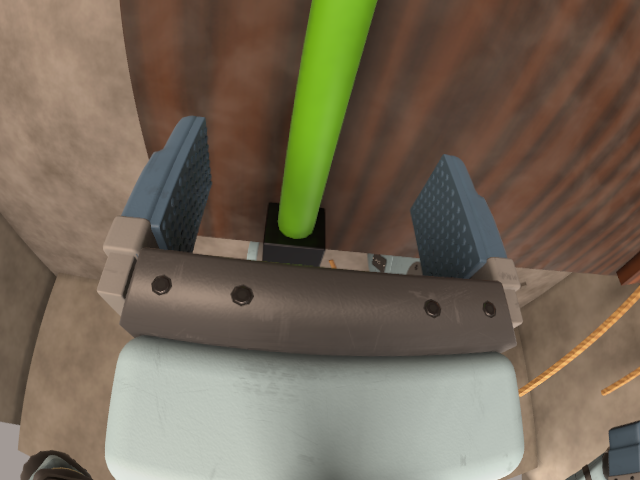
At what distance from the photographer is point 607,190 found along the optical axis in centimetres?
23.4

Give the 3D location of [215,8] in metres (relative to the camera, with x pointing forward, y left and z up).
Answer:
(0.131, 0.057, 0.125)

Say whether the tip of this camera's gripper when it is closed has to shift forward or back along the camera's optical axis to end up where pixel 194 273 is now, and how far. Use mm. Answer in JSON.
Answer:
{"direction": "back", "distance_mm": 64}

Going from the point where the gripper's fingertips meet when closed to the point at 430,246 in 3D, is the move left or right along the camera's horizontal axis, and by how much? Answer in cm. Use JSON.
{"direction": "right", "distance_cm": 4.5}

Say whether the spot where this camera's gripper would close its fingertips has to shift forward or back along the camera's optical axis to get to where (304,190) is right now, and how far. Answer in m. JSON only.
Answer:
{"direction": "forward", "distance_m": 0.075}

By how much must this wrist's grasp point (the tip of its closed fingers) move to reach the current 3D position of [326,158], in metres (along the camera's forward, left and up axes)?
(0.058, -0.003, 0.019)

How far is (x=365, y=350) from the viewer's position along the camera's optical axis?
6.1 cm

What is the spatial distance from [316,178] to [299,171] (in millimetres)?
12

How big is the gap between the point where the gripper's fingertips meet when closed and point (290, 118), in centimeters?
8.7

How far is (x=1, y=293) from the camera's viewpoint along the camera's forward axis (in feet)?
3.622

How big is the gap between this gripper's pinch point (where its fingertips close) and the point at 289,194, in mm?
87

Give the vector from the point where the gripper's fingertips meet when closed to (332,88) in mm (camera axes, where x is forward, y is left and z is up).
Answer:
(16, -5, 45)

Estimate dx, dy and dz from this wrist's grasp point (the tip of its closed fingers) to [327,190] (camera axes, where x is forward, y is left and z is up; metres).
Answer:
(0.127, -0.005, 0.010)

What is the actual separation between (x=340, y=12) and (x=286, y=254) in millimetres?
182

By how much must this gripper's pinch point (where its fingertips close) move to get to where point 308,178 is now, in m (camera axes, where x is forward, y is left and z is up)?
(0.067, 0.008, 0.008)

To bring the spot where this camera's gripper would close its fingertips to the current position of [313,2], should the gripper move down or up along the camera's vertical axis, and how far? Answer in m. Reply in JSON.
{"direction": "up", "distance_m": 0.079}

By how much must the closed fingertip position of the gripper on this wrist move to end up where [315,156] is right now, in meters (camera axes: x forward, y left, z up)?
(0.053, 0.003, 0.019)

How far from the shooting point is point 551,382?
157.9cm

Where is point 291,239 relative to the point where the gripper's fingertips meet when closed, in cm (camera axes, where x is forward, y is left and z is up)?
(11.8, 2.3, -3.0)
